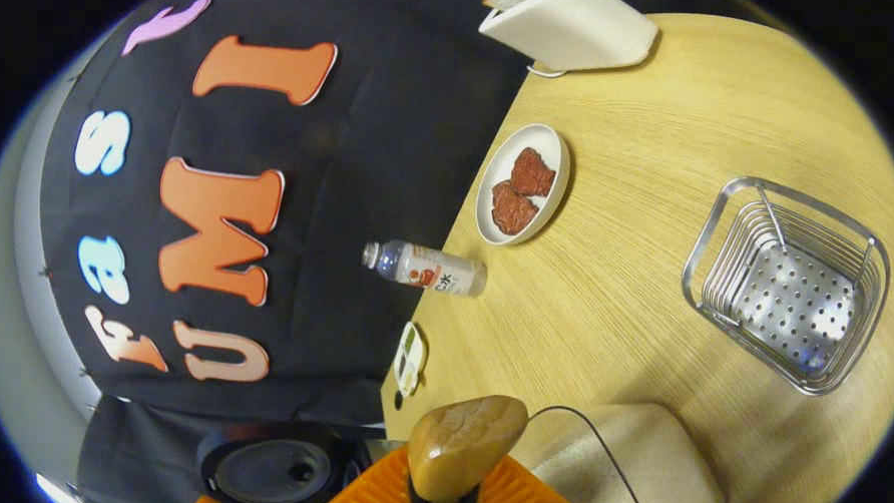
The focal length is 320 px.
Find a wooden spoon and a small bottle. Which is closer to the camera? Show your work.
Wooden spoon: at (467, 445), depth ~ 8.5 cm
Small bottle: at (427, 269), depth ~ 46.6 cm
Depths: 8.5 < 46.6
Closer: wooden spoon
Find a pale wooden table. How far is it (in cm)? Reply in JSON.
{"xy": [629, 260], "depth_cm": 27.0}
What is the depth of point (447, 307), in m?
0.678
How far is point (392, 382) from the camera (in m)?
0.955
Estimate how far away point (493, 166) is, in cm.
50.3
